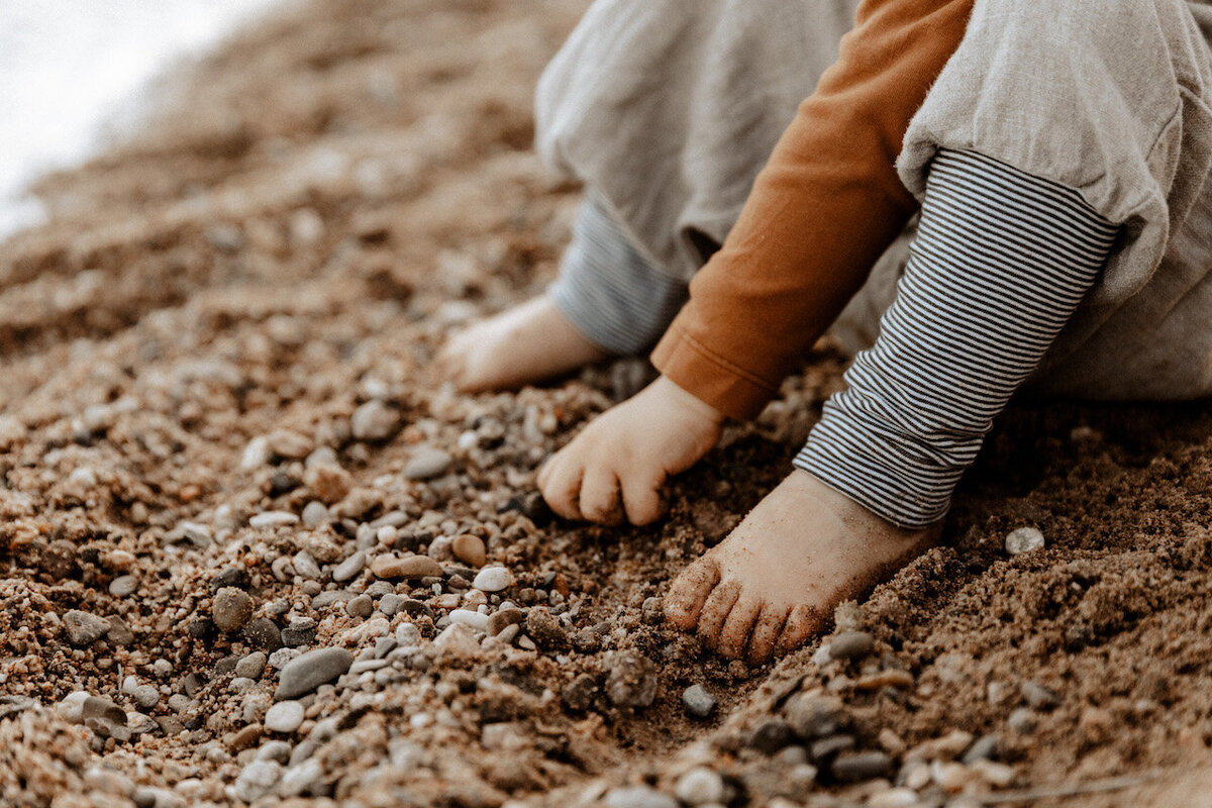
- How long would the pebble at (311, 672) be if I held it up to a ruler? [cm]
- 3.1 centimetres
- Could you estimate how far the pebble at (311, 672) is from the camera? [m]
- 0.558 metres
